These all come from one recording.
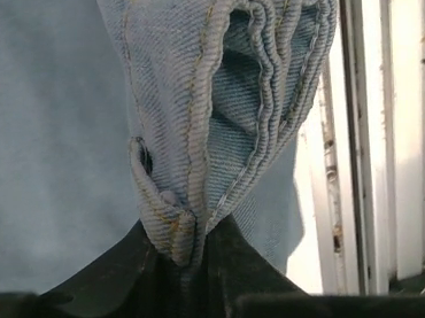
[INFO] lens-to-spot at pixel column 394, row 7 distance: 27.9 centimetres
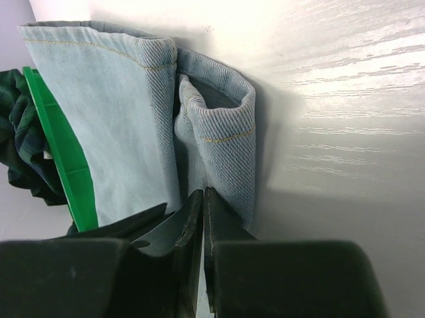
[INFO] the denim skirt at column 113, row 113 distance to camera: 19.9 centimetres
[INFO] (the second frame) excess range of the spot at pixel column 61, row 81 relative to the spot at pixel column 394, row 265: 14.3 centimetres
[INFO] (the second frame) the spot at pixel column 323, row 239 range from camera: 9.4 centimetres
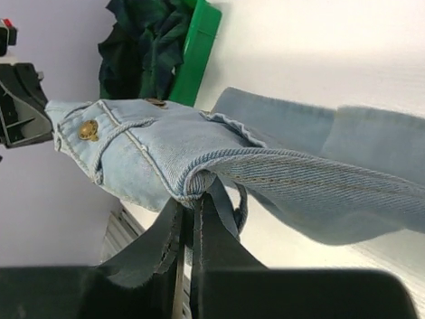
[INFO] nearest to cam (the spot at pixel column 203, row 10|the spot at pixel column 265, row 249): The spot at pixel column 265, row 249
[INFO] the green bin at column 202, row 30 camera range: 63.9 centimetres
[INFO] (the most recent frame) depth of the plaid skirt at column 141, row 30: 70.0 centimetres
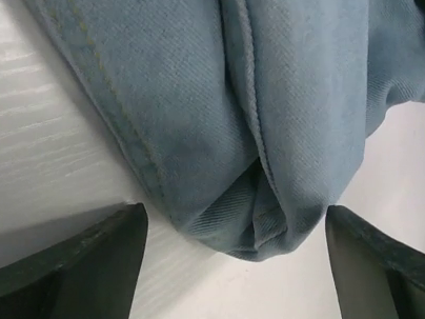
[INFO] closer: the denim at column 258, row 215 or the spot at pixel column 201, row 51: The spot at pixel column 201, row 51
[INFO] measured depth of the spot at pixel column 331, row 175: 14.4 centimetres
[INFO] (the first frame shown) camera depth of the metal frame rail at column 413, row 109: 30.9 centimetres
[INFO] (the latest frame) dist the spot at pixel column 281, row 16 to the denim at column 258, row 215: 7.6 centimetres
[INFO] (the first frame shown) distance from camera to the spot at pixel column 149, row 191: 11.4 centimetres
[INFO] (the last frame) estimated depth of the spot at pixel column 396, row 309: 7.7 centimetres
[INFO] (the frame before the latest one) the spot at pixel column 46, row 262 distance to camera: 90.0 centimetres
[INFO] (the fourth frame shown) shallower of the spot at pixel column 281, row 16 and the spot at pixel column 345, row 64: The spot at pixel column 281, row 16
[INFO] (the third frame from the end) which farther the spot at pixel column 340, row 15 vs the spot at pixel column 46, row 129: The spot at pixel column 46, row 129
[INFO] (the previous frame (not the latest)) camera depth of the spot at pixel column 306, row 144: 46.1 centimetres
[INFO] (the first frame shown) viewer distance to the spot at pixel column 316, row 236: 33.3 centimetres
